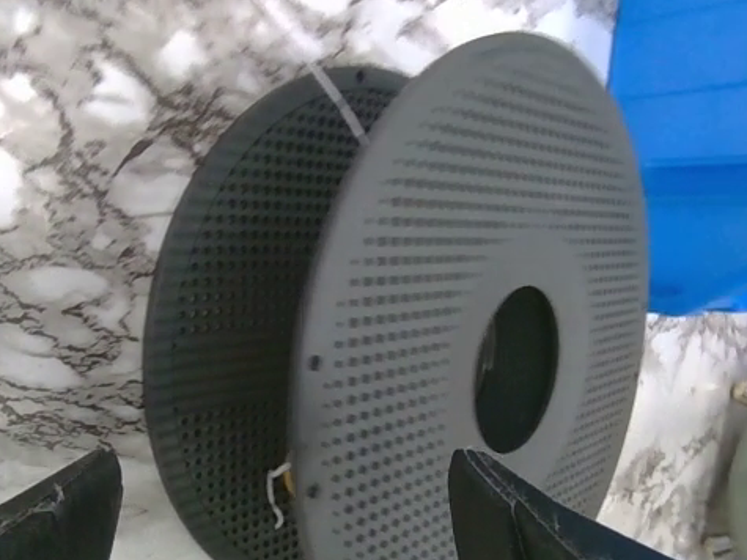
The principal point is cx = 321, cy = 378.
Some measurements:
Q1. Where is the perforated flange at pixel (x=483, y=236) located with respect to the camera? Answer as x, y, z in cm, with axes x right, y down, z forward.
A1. (4.5, -3.9, 18.8)

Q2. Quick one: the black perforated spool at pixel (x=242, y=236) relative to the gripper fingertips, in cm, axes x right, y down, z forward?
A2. (-1.7, -6.3, 6.2)

